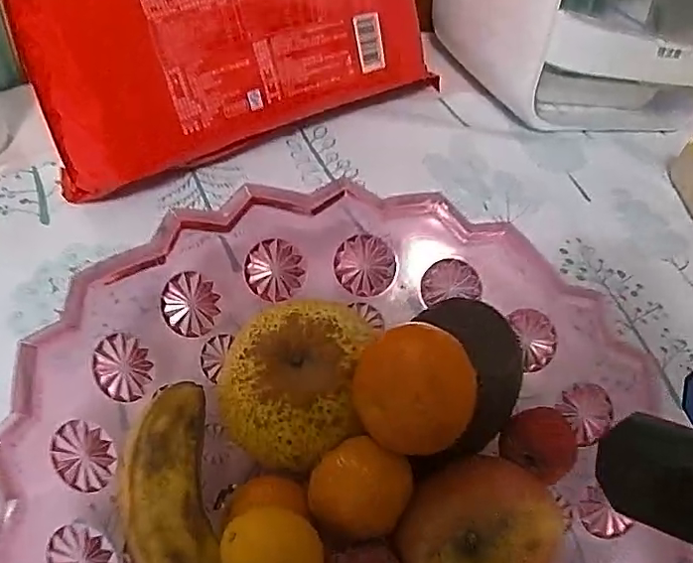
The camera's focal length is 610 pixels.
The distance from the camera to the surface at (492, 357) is 0.242 metres.
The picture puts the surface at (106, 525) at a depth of 0.204 metres.
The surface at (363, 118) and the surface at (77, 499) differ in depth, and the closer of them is the surface at (77, 499).
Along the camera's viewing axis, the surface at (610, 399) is 0.256 metres out.
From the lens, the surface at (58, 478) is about 0.198 metres away.
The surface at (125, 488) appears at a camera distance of 0.200 metres.
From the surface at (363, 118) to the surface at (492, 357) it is 0.267 metres.
